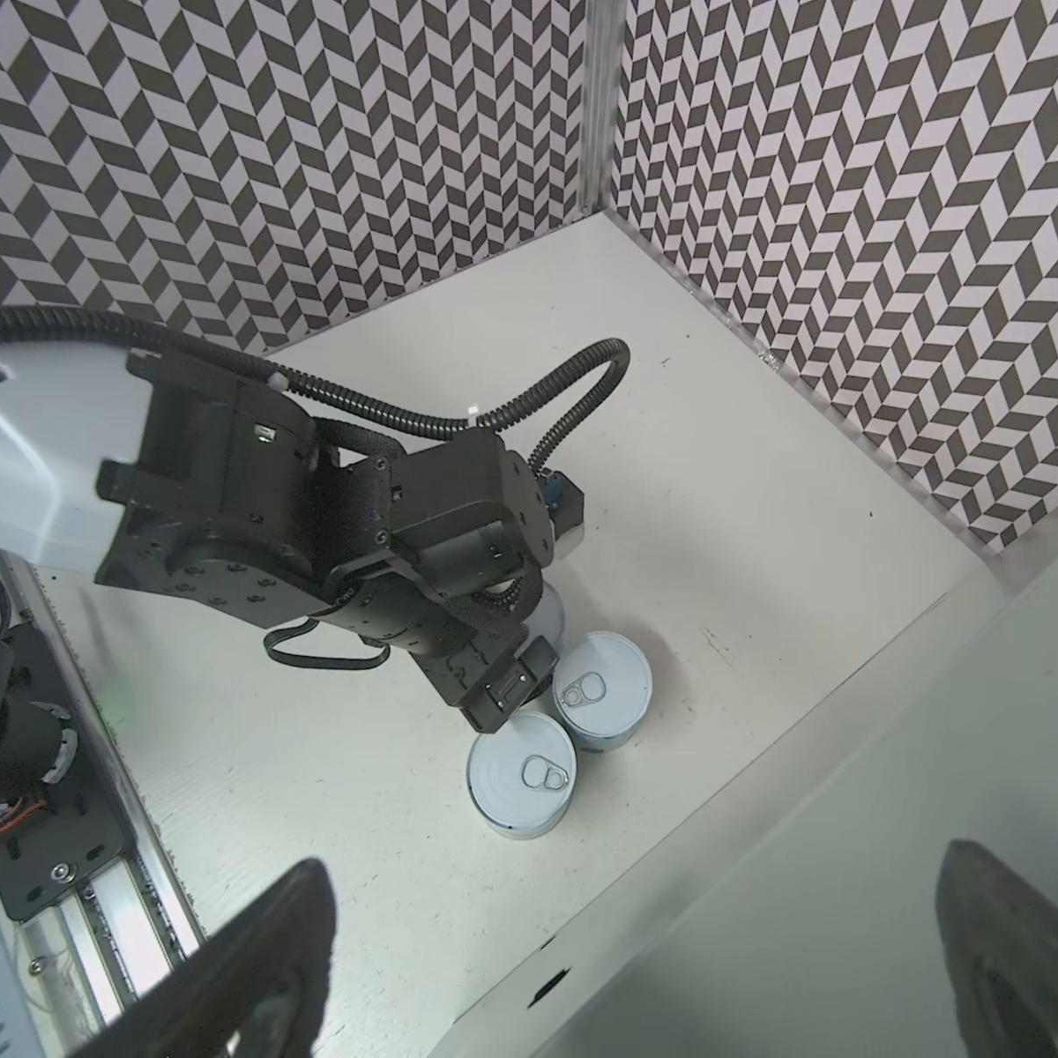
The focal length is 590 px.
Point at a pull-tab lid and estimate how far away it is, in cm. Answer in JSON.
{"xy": [523, 762], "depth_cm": 40.4}
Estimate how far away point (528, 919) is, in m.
0.415
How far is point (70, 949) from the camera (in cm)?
37.6
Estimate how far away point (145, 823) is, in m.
0.412
